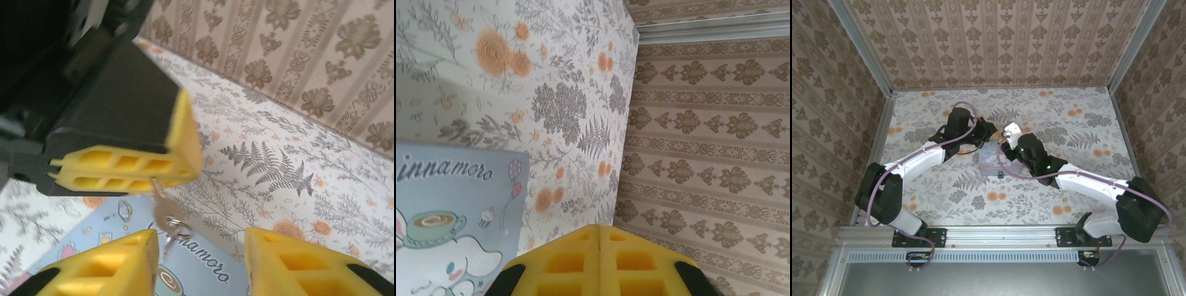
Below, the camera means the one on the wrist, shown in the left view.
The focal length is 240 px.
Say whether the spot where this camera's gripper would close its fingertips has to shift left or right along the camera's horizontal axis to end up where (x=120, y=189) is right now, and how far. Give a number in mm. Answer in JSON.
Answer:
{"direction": "left", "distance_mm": 37}

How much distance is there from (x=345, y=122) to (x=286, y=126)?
13.3 centimetres

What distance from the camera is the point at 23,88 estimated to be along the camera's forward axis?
0.071 metres

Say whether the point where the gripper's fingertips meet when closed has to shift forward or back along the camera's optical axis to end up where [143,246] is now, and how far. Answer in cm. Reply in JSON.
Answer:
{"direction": "back", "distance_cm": 1.8}

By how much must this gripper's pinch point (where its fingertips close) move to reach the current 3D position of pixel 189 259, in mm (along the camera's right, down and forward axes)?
(-9, 57, 108)

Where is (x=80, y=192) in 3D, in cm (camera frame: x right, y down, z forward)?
(-5.1, 1.9, 10.2)

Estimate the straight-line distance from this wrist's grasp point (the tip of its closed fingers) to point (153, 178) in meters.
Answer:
0.033

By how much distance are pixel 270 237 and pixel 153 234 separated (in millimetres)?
41

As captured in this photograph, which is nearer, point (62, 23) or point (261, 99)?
point (62, 23)

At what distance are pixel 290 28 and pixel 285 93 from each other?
0.135m

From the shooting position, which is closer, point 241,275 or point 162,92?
point 162,92

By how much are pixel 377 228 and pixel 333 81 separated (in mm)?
274

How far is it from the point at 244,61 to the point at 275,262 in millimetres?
539

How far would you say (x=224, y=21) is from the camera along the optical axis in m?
0.523

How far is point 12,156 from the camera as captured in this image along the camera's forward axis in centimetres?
7.0

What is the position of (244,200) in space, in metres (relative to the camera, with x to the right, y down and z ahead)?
(0.065, 0.074, 0.338)

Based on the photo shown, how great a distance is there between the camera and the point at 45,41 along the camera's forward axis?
7.7cm

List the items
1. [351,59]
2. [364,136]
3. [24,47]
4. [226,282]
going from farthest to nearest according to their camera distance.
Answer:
[364,136]
[351,59]
[226,282]
[24,47]

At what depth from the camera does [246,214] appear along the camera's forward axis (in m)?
0.324

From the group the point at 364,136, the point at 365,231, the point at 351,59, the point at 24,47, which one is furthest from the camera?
the point at 364,136

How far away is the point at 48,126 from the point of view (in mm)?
70

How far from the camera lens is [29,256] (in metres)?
0.250

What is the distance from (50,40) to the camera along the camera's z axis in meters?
0.080

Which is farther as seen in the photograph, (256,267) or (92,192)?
(92,192)

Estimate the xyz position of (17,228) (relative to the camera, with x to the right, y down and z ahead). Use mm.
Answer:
(-204, 90, 267)

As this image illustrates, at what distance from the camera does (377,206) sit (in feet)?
1.205
